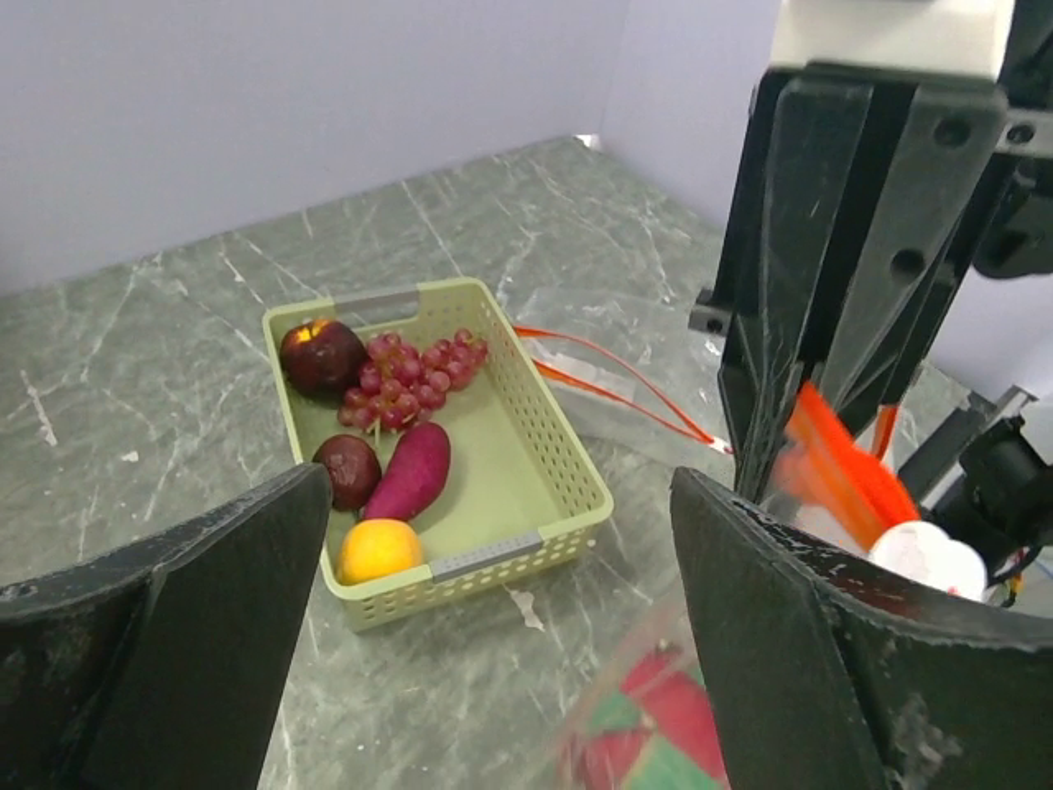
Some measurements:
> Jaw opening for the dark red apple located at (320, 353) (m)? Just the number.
0.072
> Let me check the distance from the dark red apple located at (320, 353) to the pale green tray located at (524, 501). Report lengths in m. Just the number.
0.216
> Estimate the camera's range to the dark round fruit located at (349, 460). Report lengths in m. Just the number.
0.512
